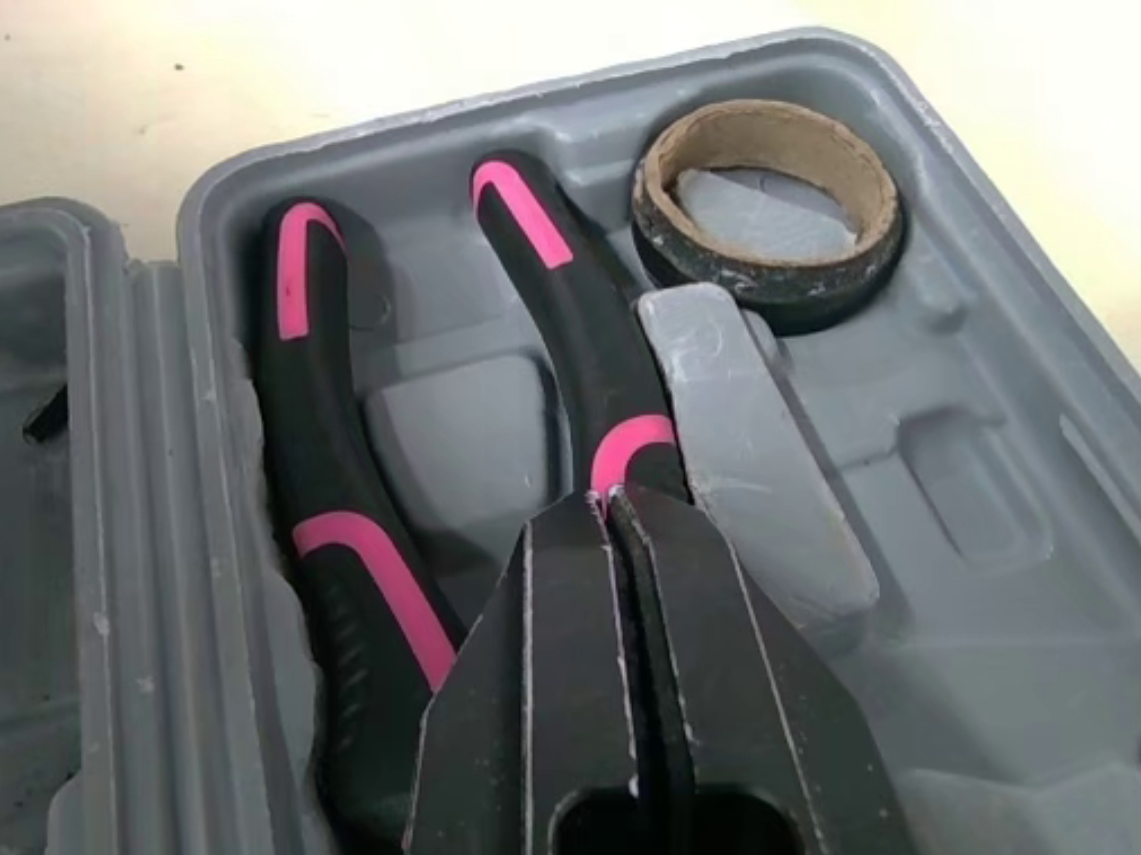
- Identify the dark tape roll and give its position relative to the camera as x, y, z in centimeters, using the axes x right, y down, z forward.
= 4.3, -2.6, 13.0
